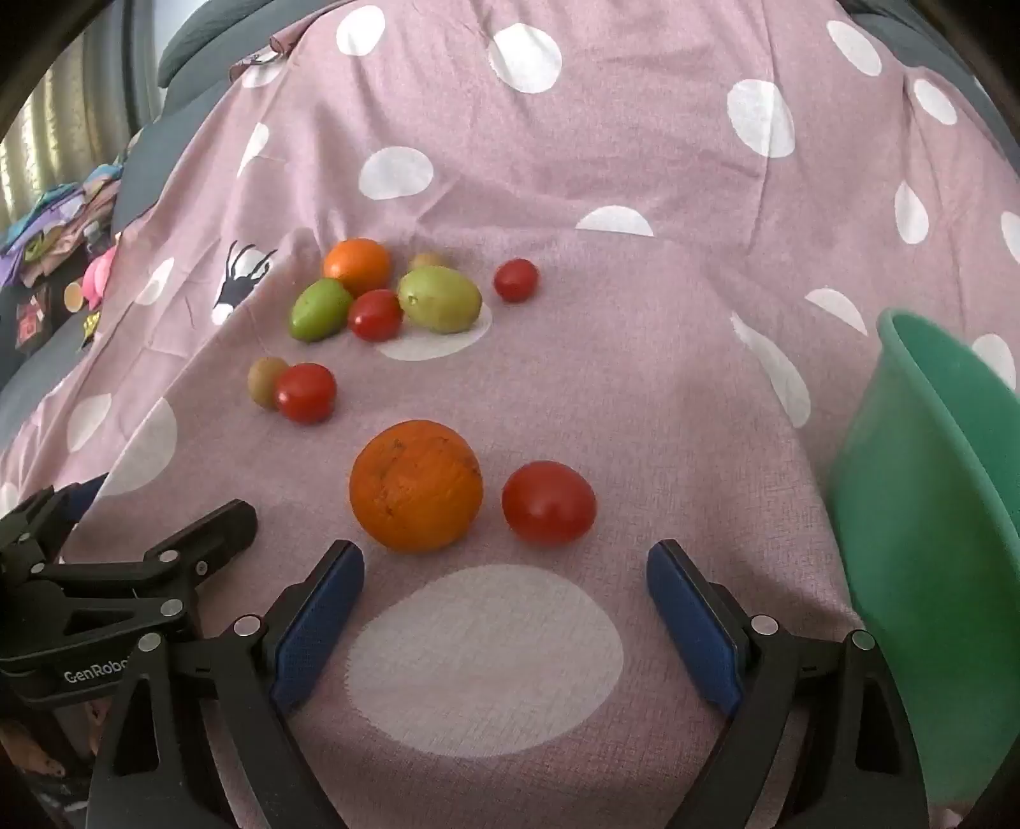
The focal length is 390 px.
Could you tell me the width of the red tomato located at (550, 505) (inches)? Answer: 1.1 inches.
